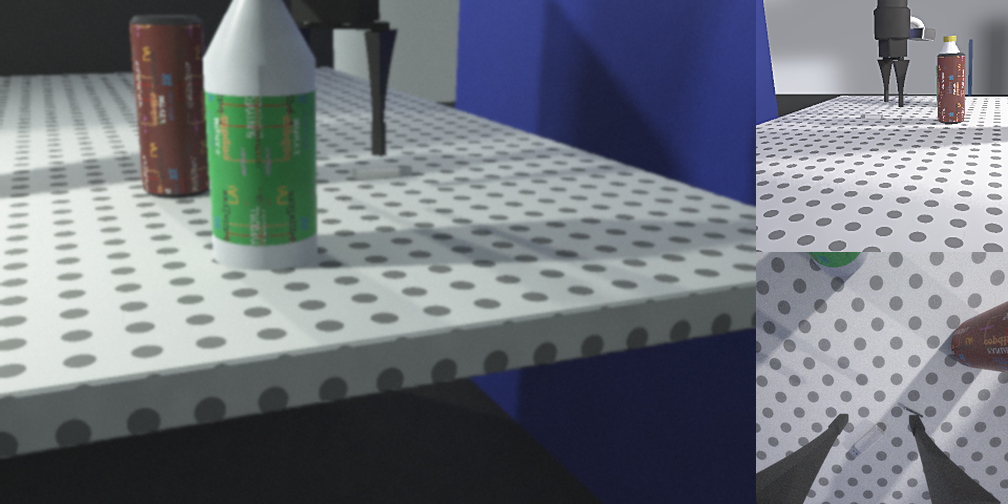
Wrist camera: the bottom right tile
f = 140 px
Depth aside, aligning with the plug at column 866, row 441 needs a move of 0.017 m left and 0.040 m down.
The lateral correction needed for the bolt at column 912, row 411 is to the right.
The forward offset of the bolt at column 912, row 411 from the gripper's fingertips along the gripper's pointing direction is 0.026 m.
